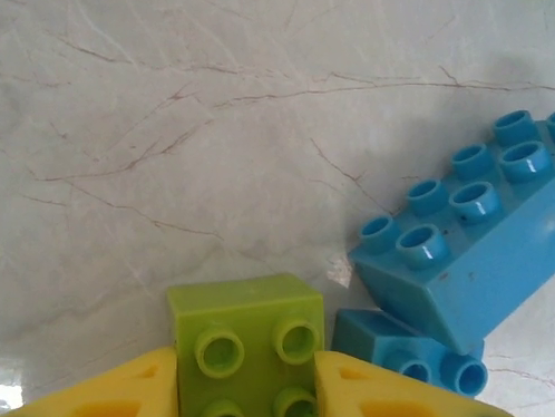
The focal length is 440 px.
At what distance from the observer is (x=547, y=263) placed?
98 mm

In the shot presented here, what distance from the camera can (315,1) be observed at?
0.349 ft

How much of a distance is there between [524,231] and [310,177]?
48 mm

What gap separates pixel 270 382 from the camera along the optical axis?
3.55 inches

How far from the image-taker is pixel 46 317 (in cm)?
9.3

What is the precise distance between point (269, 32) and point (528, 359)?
127 mm

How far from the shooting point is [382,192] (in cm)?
11.8

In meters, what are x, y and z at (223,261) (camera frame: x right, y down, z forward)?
(-0.013, 0.013, 0.105)

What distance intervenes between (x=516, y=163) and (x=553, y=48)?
0.06 metres

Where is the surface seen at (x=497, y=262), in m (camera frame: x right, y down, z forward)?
(0.045, 0.011, 0.093)

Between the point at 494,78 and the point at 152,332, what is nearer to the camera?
the point at 152,332

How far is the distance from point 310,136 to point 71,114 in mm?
55

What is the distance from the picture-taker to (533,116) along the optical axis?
0.13 meters

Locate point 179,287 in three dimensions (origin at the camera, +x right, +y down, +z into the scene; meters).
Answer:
(-0.023, 0.018, 0.101)

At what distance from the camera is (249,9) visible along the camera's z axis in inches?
3.97

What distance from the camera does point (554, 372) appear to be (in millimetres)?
148

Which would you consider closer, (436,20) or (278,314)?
(278,314)

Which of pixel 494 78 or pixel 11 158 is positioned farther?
pixel 494 78

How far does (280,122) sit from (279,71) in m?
0.01

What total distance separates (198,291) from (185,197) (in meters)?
0.02

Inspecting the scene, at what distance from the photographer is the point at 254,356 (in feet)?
0.29
